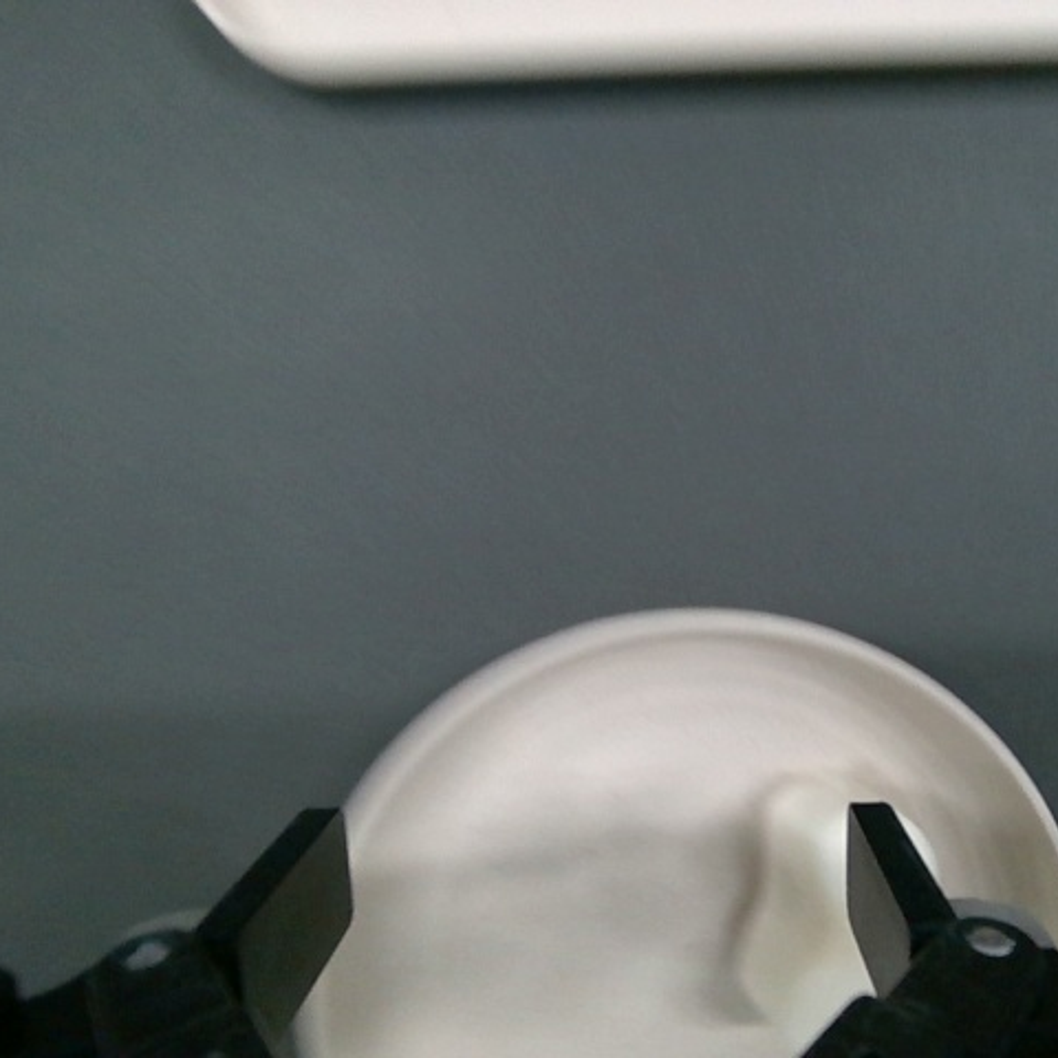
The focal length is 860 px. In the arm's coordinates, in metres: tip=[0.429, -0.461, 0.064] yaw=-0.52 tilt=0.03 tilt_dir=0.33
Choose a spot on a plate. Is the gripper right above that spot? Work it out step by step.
Plate: at (605, 752)
Spot straight below the gripper: (611, 757)
Offset right in the image ≈ -0.002 m
Offset up in the image ≈ 0.001 m
Image right, in the arm's axes = (cos(yaw), sin(yaw)) = (cos(-0.52), sin(-0.52)) = (0.868, -0.497)
Image up, in the arm's axes = (-sin(yaw), cos(yaw)) = (0.497, 0.868)
Move = offset right × image right + offset up × image up = -0.002 × (0.868, -0.497) + 0.001 × (0.497, 0.868) = (-0.001, 0.002) m
New position = tip + move = (0.429, -0.461) + (-0.001, 0.002) = (0.428, -0.459) m
Length of the move = √((-0.001)² + 0.002²) = 0.002 m
Lined up (within 0.02 m)? 0.002 < 0.02, so yes
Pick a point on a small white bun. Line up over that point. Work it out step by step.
Small white bun: at (785, 937)
Spot straight below the gripper: (611, 757)
Offset right in the image ≈ 0.046 m
Offset up in the image ≈ -0.051 m
Image right, in the arm's axes = (cos(yaw), sin(yaw)) = (cos(-0.52), sin(-0.52)) = (0.868, -0.497)
Image up, in the arm's axes = (-sin(yaw), cos(yaw)) = (0.497, 0.868)
Move = offset right × image right + offset up × image up = 0.046 × (0.868, -0.497) + (-0.051) × (0.497, 0.868) = (0.015, -0.067) m
New position = tip + move = (0.429, -0.461) + (0.015, -0.067) = (0.444, -0.528) m
Length of the move = √(0.015² + (-0.067)²) = 0.069 m
Already lined up (within 0.02 m)? 0.069 ≥ 0.02, so no
